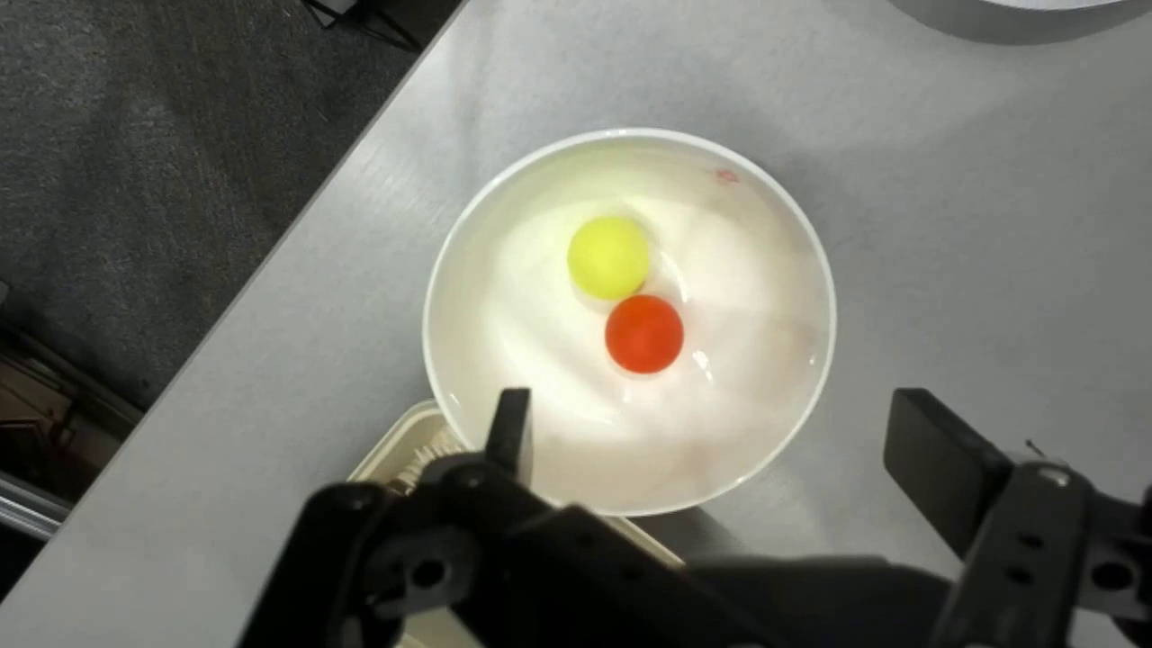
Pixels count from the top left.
Operator: How wide is the red ball at column 644, row 335 from the gripper's point of view? Answer in a sentence.
Robot: A gripper closing on the red ball at column 644, row 335 needs an opening of about 1.5 inches.
Operator: how far away is the white bowl from the camera in this shot
Answer in a sentence.
Robot: From the viewpoint of this photo, the white bowl is 12.7 inches away.
Operator: the depth at the red ball at column 644, row 335? Answer in a sentence.
Robot: The z-distance from the camera to the red ball at column 644, row 335 is 12.5 inches.
Operator: What's the distance between the white bowl at column 748, row 297 and the yellow ball at column 608, row 257? Answer in a sentence.
Robot: The Euclidean distance from the white bowl to the yellow ball at column 608, row 257 measures 2.9 inches.
